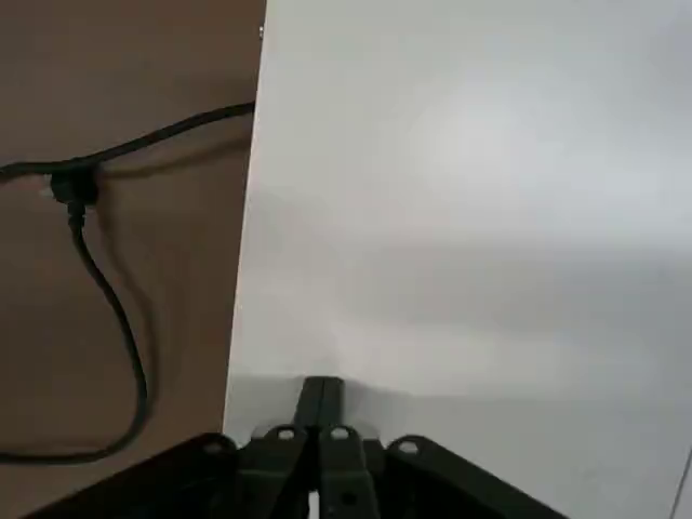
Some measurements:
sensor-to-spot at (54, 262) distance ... 351mm
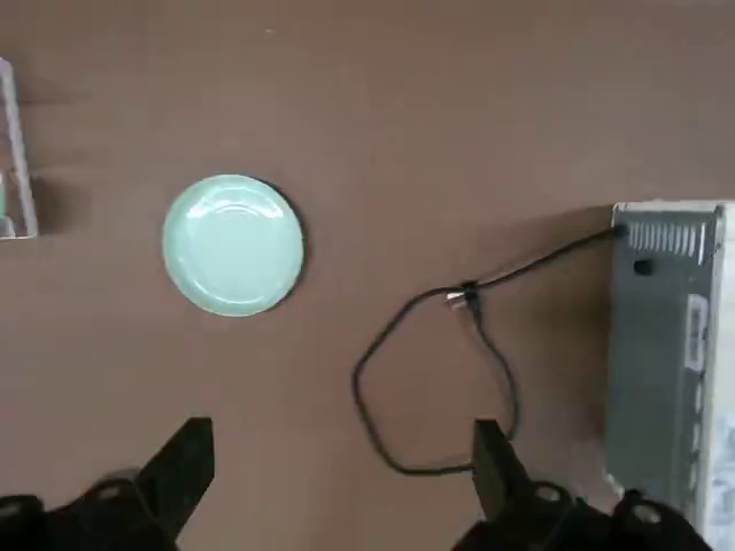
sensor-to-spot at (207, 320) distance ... 612mm
